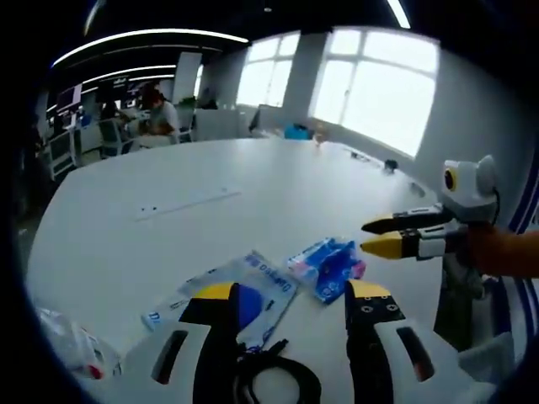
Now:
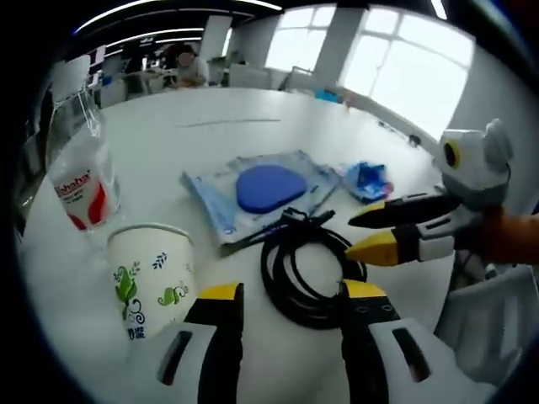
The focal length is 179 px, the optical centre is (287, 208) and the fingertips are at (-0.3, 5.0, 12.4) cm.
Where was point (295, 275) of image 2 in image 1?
[254, 402]
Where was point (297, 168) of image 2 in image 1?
[251, 280]
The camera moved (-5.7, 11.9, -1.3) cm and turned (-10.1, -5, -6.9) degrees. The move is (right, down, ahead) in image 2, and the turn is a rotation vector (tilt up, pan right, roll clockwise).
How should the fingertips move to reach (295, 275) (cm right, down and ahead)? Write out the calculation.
Same point in image 1: (254, 402)
Lens distortion: too large to triangulate
Depth by eye ≈ 15.2 cm
Right of the camera ≈ 0.7 cm
Down from the camera ≈ 6.0 cm
Offset = (right, down, depth) - fingertips = (0.7, 6.0, 15.2) - (-0.3, 5.0, 12.4) = (1.0, 1.0, 2.8) cm
If I closed now, would that point be between the fingertips? no
